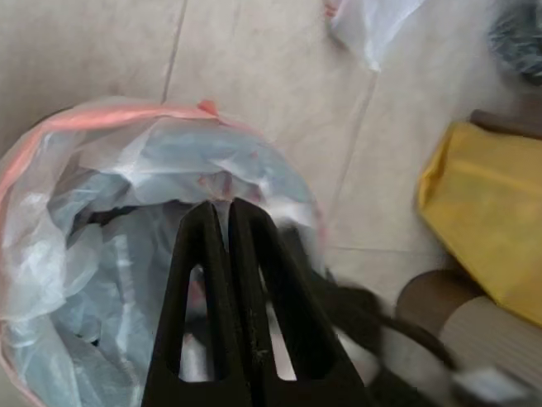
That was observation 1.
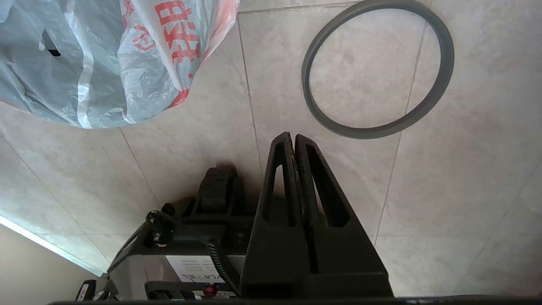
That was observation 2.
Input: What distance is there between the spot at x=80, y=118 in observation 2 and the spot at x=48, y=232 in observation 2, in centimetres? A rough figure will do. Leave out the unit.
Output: 89
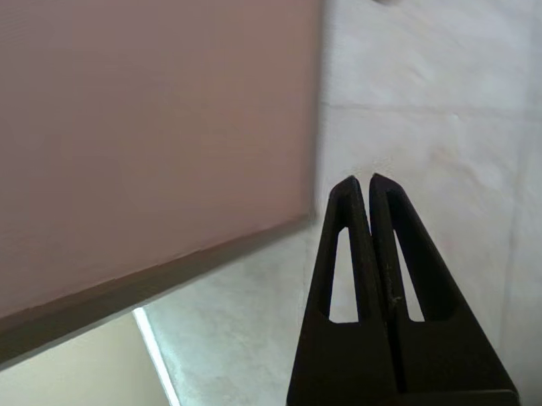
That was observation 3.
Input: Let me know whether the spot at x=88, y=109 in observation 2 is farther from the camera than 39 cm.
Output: nope
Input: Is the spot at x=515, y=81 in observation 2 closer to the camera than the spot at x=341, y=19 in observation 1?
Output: yep
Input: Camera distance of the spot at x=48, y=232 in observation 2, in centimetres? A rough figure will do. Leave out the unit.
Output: 88
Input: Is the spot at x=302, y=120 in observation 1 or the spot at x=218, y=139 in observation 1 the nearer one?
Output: spot at x=218, y=139 in observation 1
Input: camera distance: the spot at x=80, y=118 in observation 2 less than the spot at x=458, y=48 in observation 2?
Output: yep
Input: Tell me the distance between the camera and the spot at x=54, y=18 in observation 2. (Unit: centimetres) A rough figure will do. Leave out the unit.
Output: 24
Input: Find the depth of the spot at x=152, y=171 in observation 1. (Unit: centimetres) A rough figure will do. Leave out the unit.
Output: 34
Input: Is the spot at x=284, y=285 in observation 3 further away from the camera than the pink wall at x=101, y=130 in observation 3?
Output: yep
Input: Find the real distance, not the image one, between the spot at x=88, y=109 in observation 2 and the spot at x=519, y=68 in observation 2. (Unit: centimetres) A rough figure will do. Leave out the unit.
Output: 64
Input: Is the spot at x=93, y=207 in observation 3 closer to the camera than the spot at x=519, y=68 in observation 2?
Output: yep
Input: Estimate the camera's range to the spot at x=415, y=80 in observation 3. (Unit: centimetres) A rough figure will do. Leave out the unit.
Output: 63
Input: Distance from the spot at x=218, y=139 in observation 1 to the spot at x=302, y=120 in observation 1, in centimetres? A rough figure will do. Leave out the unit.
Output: 41
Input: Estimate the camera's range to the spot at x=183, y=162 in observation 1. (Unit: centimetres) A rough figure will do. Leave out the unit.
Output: 35
